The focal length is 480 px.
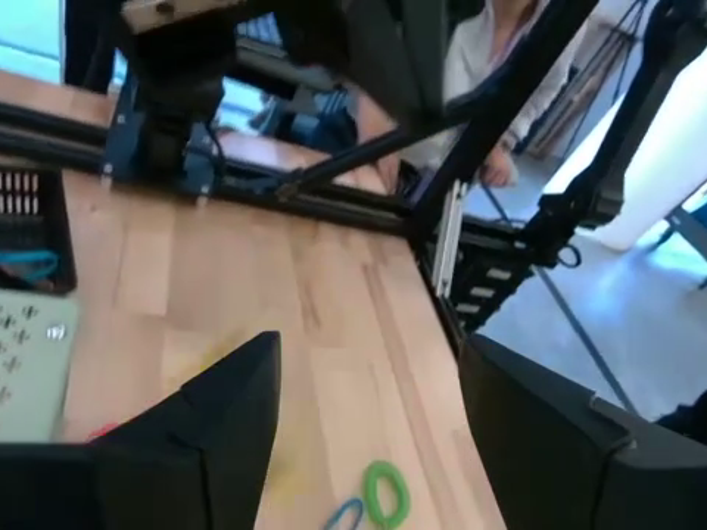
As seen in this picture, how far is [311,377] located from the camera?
1.491 feet

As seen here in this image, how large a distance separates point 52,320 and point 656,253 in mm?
3842

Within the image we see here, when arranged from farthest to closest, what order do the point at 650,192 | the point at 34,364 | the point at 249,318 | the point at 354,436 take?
the point at 650,192 → the point at 249,318 → the point at 354,436 → the point at 34,364

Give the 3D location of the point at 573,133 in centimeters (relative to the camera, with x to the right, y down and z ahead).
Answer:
(146.4, -88.1, 328.0)

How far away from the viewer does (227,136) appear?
676 mm

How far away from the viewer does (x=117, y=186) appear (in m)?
0.52

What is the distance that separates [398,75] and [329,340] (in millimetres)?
400

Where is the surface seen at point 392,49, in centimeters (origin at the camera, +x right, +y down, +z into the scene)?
(0.9, -5.3, 11.9)

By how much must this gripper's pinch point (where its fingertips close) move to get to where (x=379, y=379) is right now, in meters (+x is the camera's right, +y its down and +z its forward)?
(0.023, 0.097, 0.381)

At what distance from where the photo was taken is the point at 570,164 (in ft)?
10.03

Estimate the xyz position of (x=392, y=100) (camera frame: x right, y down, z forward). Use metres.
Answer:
(0.010, -0.042, 0.124)

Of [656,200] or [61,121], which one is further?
[656,200]

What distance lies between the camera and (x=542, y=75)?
0.53m

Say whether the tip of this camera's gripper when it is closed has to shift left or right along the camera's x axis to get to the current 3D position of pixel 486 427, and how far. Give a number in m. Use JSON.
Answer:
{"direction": "right", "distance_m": 0.022}

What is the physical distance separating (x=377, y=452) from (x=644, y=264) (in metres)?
3.29

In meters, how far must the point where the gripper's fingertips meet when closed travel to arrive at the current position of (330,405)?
0.35

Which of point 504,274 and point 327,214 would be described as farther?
point 504,274

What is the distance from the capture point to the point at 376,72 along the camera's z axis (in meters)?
0.13

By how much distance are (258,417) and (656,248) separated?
3965mm

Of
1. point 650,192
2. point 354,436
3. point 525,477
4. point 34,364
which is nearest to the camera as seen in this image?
point 525,477

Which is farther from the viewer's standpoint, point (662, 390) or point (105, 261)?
point (662, 390)

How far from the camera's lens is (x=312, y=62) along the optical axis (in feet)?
0.55

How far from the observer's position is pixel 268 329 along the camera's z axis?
1.550 feet

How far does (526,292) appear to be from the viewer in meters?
2.30

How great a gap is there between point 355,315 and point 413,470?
0.18 m

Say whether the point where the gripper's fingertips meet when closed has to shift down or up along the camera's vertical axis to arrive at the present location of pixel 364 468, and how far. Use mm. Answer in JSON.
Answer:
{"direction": "down", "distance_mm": 156}

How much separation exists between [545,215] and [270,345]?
0.73 m
